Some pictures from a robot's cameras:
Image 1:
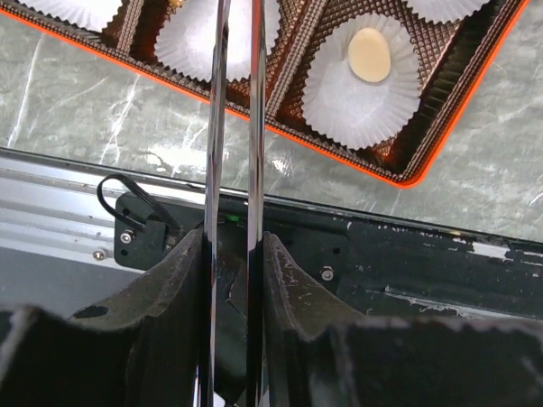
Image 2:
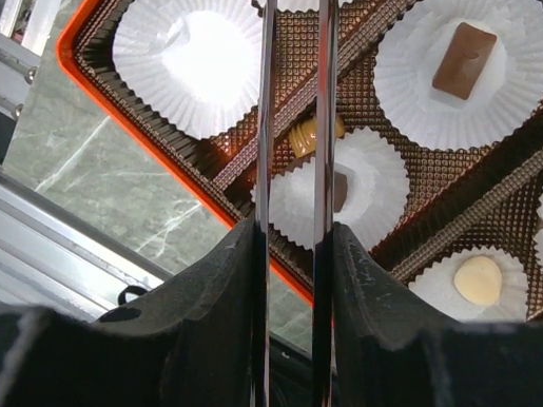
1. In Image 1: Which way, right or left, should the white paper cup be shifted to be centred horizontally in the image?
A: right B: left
B
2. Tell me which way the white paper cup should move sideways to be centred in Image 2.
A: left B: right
B
